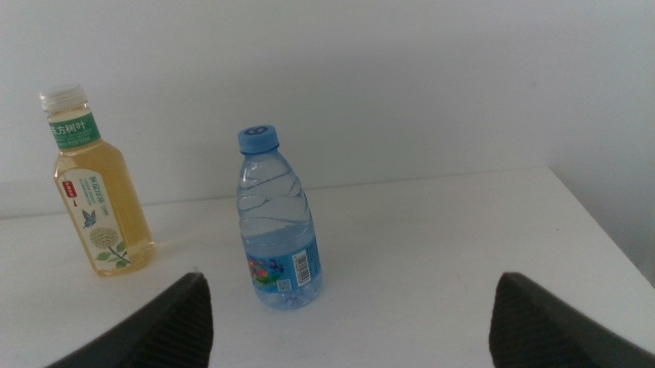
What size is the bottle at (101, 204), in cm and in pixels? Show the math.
Physical span ≈ 20.5 cm
Endpoints: (58, 87), (126, 272)
Apparent span = √((126 - 58)² + (272 - 87)²) = 197 px
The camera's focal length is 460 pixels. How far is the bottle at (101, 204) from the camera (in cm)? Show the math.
Depth = focal length × physical span / apparent span = 460 × 20.5 / 197 = 47.9 cm
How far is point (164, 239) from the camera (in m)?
0.57
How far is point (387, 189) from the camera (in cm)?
61.8
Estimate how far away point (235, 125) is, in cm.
63.8
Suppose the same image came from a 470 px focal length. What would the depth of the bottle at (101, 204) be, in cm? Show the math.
Depth = focal length × physical span / apparent span = 470 × 20.5 / 197 = 48.9 cm
